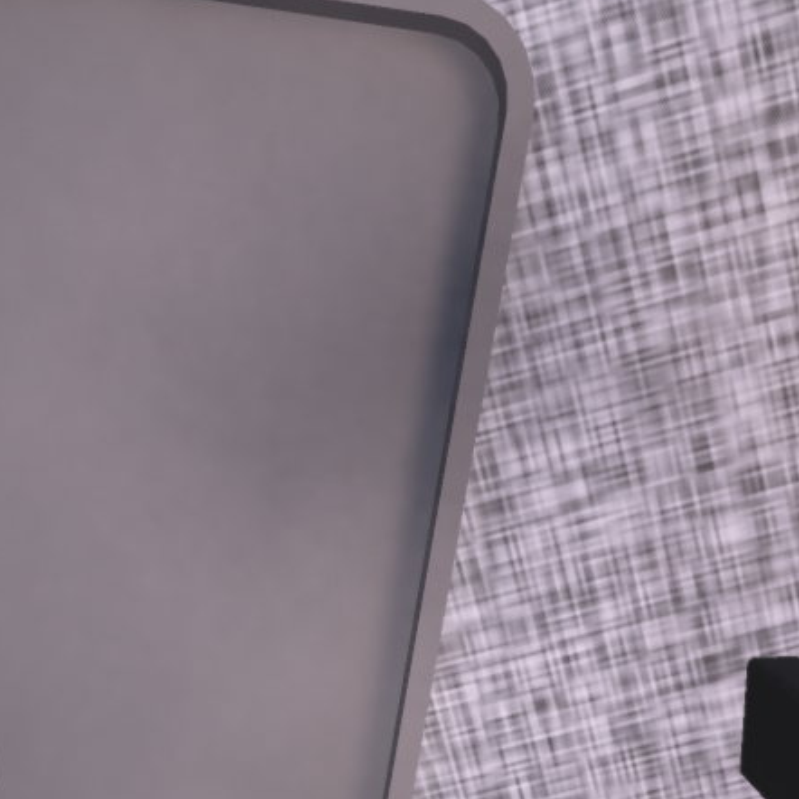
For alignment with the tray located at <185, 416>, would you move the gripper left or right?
left
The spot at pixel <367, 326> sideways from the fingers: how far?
0.4 cm to the right
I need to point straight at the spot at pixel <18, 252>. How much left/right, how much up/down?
9.8 cm to the left; 7.9 cm up
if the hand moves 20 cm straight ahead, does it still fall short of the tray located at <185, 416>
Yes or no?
no
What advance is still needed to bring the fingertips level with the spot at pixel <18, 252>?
13.1 cm
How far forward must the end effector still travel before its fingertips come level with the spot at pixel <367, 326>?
13.1 cm
